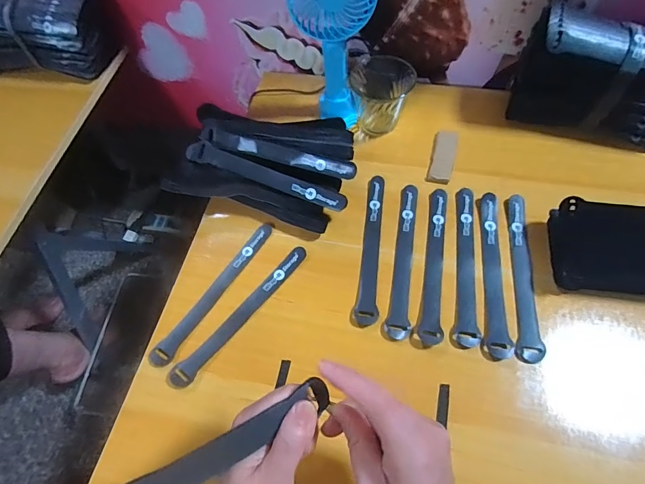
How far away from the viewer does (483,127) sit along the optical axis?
1.848 feet

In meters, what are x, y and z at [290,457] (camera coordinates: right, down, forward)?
(-0.020, 0.134, 0.234)

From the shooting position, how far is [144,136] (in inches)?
47.01

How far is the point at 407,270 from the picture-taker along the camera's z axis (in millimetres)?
445

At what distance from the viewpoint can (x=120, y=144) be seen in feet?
3.785

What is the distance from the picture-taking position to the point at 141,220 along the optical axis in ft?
3.500

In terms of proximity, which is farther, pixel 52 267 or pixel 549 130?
pixel 52 267

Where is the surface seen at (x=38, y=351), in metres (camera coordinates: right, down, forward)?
(-0.567, 0.220, 0.753)

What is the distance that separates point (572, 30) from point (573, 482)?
20.12 inches

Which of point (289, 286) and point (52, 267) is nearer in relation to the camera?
point (289, 286)

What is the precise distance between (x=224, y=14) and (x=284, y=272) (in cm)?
46.0

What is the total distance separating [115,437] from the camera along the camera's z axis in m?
0.378

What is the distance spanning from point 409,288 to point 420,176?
0.554ft

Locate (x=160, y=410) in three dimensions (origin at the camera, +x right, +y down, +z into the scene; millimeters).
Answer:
(-167, 174, 387)

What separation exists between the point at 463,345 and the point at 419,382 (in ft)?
0.202

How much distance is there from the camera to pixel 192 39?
2.237 feet

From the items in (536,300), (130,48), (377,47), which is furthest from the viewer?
(130,48)

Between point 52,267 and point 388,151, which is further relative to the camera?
point 52,267

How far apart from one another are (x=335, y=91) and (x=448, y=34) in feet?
0.671

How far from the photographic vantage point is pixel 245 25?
2.053 ft

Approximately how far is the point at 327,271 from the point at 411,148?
0.759 ft

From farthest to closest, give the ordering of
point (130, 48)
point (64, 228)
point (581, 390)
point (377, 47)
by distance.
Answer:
point (64, 228), point (130, 48), point (377, 47), point (581, 390)

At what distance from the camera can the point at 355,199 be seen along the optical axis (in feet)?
1.653
